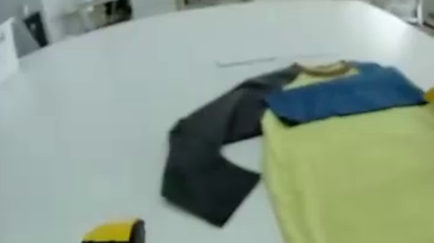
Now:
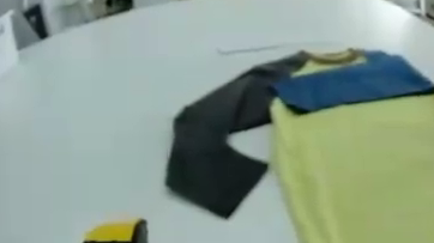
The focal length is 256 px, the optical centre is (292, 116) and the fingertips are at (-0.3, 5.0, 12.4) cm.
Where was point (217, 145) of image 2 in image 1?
[211, 156]
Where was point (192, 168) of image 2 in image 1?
[186, 178]
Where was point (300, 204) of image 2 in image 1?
[288, 215]
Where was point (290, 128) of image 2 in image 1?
[281, 140]
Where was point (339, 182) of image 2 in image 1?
[328, 193]
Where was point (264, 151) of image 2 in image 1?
[256, 162]
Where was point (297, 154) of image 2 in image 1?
[287, 166]
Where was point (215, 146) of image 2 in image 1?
[208, 157]
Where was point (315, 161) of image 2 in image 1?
[305, 172]
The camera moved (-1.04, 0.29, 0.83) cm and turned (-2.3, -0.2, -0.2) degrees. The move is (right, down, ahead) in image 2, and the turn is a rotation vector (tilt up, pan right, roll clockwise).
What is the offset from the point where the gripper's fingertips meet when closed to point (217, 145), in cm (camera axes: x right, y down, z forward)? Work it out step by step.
Same point in image 1: (211, 156)
Lens distortion: small
Corrected for the turn = (211, 156) rotated by (2.3, 0.2, 0.2) degrees = (212, 145)
Shift in x = 212 - 217 = -5 px, too small to triangulate
Depth: about 31.7 cm
Right of the camera: about -9.6 cm
Down from the camera: about 3.8 cm
From the fingertips = (right, down, depth) - fingertips = (-9.6, 3.8, 31.7) - (-0.3, 5.0, 12.4) = (-9.3, -1.2, 19.3) cm
Between the fingers? no
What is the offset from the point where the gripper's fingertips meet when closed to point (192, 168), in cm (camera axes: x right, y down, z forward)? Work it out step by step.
Same point in image 1: (186, 178)
Lens distortion: too large to triangulate
Depth: about 28.5 cm
Right of the camera: about -12.0 cm
Down from the camera: about 6.3 cm
From the fingertips = (right, down, depth) - fingertips = (-12.0, 6.3, 28.5) - (-0.3, 5.0, 12.4) = (-11.7, 1.3, 16.1) cm
Between the fingers? no
